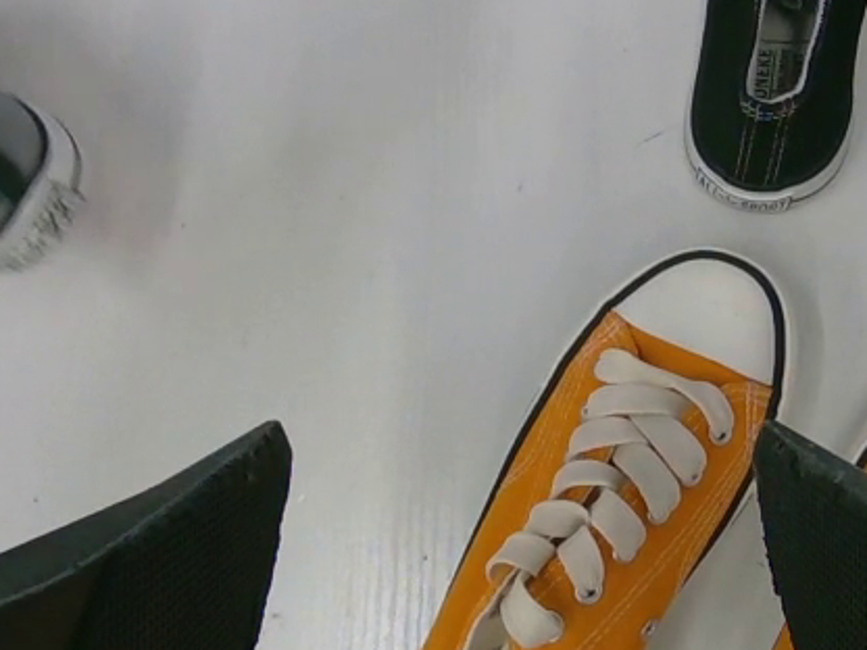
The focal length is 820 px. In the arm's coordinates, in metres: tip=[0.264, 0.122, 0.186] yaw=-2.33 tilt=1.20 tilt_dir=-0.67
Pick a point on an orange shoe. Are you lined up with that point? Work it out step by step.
Orange shoe: at (626, 473)
Going straight down, the gripper lands at: (602, 509)
Gap right in the image ≈ 0.007 m
Gap up in the image ≈ 0.011 m
Image right, in the arm's axes = (cos(yaw), sin(yaw)) = (cos(-2.33), sin(-2.33)) = (-0.688, -0.725)
Image up, in the arm's axes = (-sin(yaw), cos(yaw)) = (0.725, -0.688)
Move = gap right * image right + gap up * image up = 0.007 * (-0.688, -0.725) + 0.011 * (0.725, -0.688) = (0.003, -0.013) m
Target = tip + move = (0.264, 0.122) + (0.003, -0.013) = (0.267, 0.109) m
Length of the move = sqrt(0.003^2 + (-0.013)^2) = 0.013 m
Lined up (within 0.02 m)? 0.013 < 0.02, so yes
